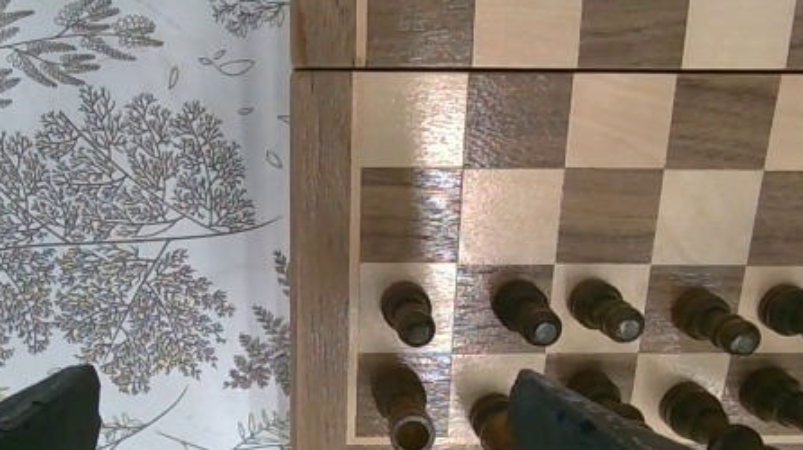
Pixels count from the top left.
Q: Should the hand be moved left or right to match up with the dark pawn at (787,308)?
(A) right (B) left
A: A
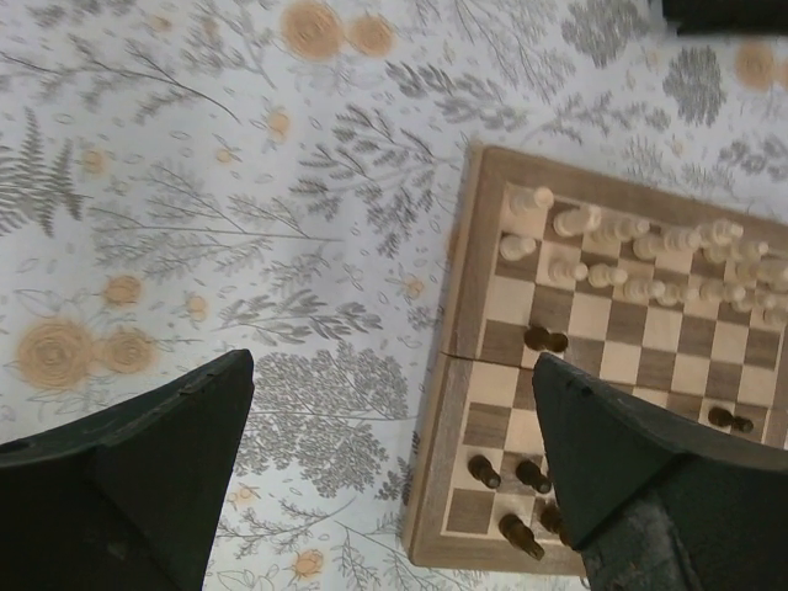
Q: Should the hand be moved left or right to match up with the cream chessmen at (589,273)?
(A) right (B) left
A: A
